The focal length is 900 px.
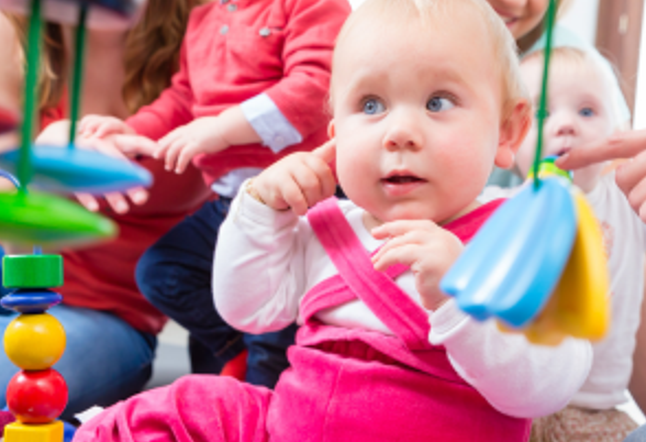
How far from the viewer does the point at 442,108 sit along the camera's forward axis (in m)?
0.75

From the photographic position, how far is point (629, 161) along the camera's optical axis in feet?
2.18

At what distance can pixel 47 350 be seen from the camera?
2.20 feet

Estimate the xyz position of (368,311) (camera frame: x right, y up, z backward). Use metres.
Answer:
(0.04, -0.08, -0.77)

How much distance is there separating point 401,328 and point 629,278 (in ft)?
2.03

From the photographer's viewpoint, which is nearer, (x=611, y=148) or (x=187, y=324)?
(x=611, y=148)

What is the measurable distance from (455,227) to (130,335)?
76 centimetres

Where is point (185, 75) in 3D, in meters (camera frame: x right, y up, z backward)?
(-0.21, 0.23, -1.43)

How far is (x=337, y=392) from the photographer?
73 cm

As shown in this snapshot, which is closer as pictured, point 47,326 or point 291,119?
point 47,326

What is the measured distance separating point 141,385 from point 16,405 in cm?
75

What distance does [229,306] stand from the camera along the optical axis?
0.85 metres

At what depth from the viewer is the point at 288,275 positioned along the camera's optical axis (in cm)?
86

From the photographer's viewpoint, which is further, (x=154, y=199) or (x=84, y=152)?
(x=154, y=199)

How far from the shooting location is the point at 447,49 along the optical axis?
0.74 metres

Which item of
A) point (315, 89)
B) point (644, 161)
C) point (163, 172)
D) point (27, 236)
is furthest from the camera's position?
point (163, 172)

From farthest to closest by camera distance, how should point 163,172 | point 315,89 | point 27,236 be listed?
1. point 163,172
2. point 315,89
3. point 27,236

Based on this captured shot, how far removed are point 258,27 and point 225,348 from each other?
50 cm

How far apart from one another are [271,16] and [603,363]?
2.19 feet

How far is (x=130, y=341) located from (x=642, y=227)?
77cm

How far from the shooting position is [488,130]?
0.76 metres

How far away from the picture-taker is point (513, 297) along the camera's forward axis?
0.93 ft

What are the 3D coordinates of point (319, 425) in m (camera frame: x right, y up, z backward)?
(0.00, -0.17, -0.73)
